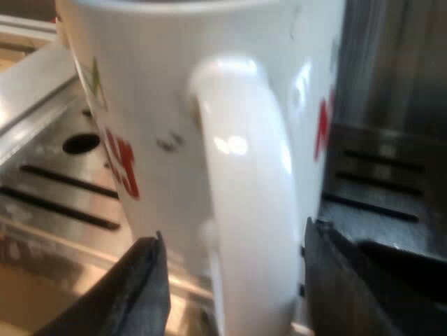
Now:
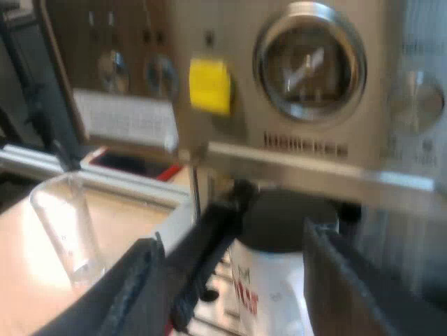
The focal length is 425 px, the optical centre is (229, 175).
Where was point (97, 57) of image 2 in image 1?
out of view
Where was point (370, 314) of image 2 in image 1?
on the gripper
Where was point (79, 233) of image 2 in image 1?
out of view
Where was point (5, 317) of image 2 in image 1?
out of view
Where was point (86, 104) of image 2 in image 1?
out of view
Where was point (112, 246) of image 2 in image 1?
out of view
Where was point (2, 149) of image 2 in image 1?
out of view
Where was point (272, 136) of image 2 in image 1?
out of view
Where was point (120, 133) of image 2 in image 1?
out of view
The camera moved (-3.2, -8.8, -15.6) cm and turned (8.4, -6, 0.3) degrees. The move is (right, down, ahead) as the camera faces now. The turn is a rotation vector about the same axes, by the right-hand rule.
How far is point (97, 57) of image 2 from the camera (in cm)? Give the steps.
Same point in image 1: out of view, so can't triangulate
Estimated depth ≈ 21.7 cm
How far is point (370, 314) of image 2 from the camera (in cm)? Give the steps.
Same point in image 1: it moves with the camera, so can't triangulate
Estimated depth ≈ 8.6 cm
